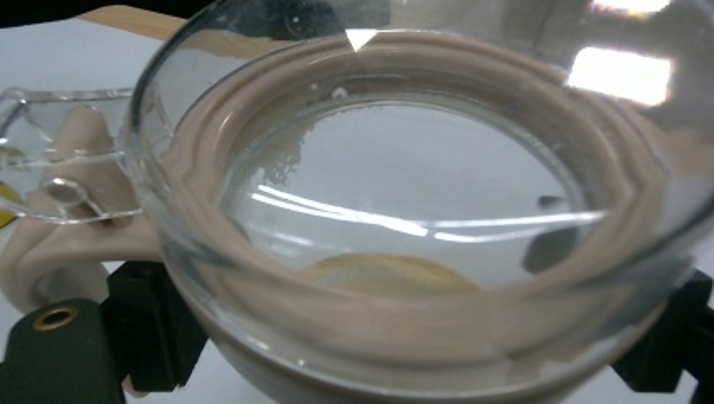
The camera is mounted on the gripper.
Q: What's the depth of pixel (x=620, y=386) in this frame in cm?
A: around 13.0 centimetres
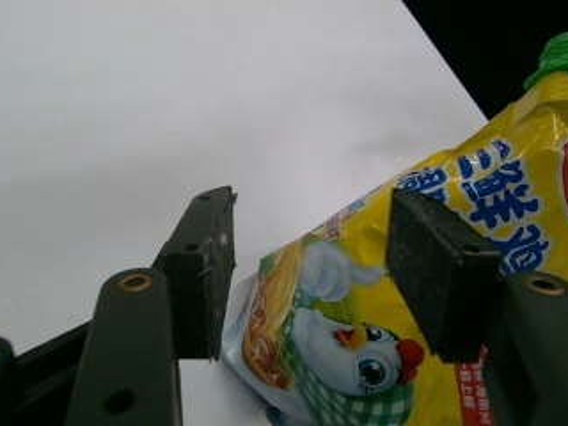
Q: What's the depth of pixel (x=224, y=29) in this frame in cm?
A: around 32.7 centimetres
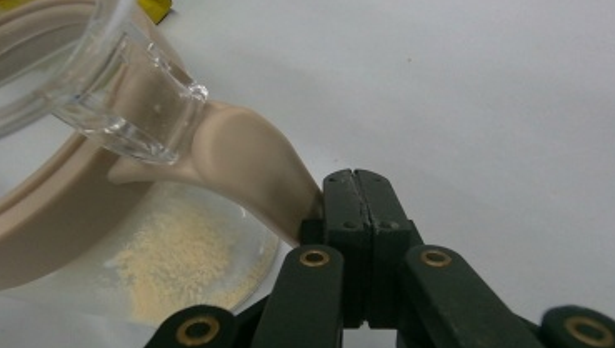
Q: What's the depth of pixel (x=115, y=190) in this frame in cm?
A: around 7.5 centimetres
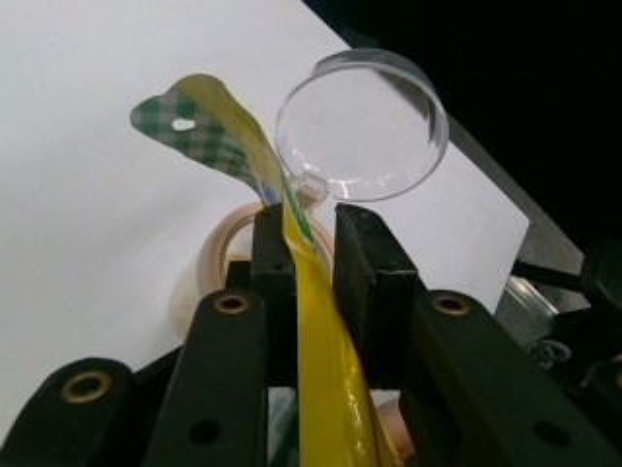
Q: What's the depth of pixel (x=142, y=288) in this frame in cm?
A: around 26.9 centimetres
